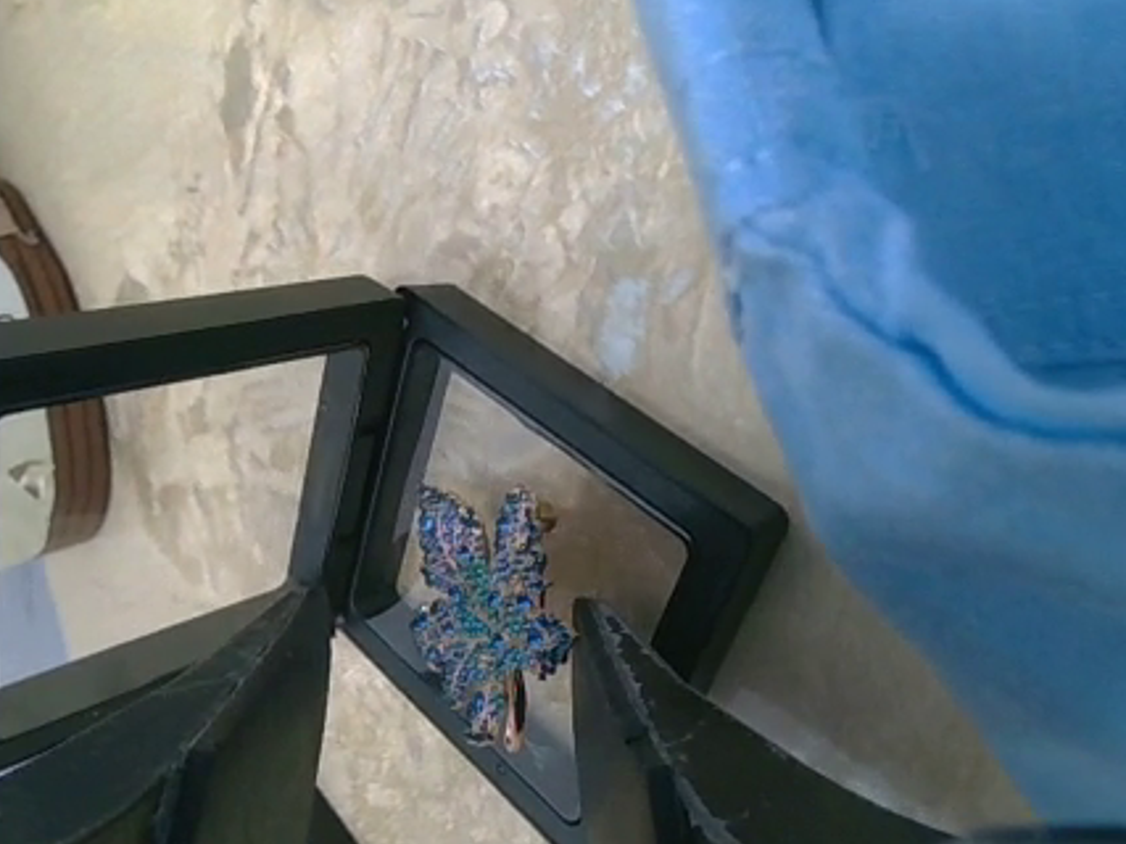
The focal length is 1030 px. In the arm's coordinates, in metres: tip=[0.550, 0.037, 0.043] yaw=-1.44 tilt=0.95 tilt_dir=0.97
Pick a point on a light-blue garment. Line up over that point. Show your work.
Light-blue garment: at (995, 56)
Where the gripper would land: (476, 604)
Gap right in the image ≈ 0.061 m
Gap up in the image ≈ 0.074 m
Image right, in the arm's axes = (cos(yaw), sin(yaw)) = (cos(-1.44), sin(-1.44)) = (0.130, -0.991)
Image up, in the arm's axes = (-sin(yaw), cos(yaw)) = (0.991, 0.130)
Move = gap right · image right + gap up · image up = 0.061 · (0.130, -0.991) + 0.074 · (0.991, 0.130) = (0.081, -0.051) m
Goal = tip + move = (0.550, 0.037) + (0.081, -0.051) = (0.631, -0.014) m
Distance to move = √(0.081² + (-0.051)²) = 0.096 m
Already lined up (within 0.02 m)? 0.096 ≥ 0.02, so no
